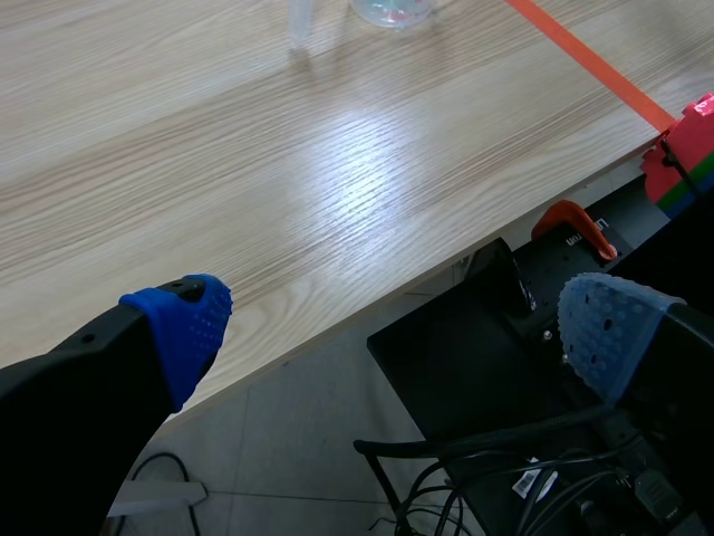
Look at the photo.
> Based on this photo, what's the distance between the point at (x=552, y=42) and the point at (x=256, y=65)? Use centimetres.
I'd say 24.1 centimetres.
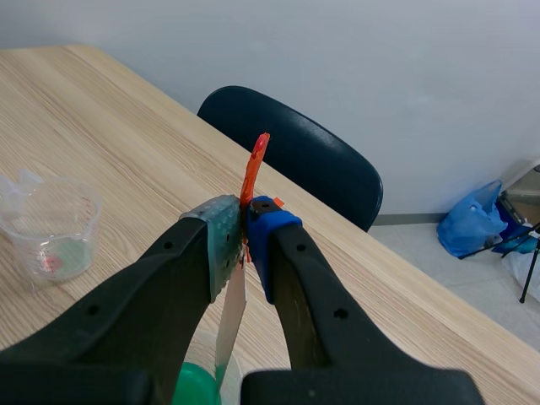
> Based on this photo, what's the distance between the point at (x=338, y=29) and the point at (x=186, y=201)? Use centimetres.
I'd say 74.5 centimetres.
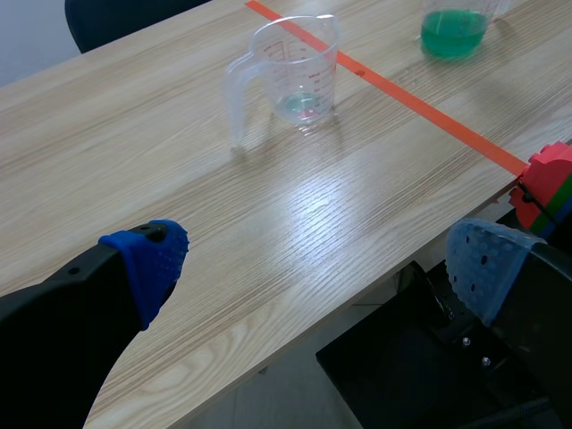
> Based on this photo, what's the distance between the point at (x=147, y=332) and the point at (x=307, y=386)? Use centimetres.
I'd say 73.6 centimetres.
